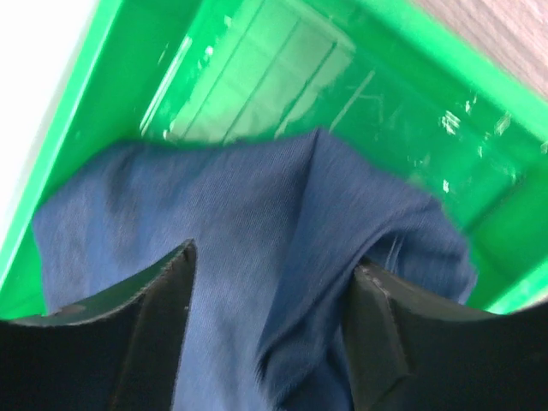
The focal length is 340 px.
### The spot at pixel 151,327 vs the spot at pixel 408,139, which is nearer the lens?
The spot at pixel 151,327

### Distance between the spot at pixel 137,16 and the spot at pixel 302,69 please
Around 3.8 inches

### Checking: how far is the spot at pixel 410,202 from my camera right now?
Around 5.1 inches

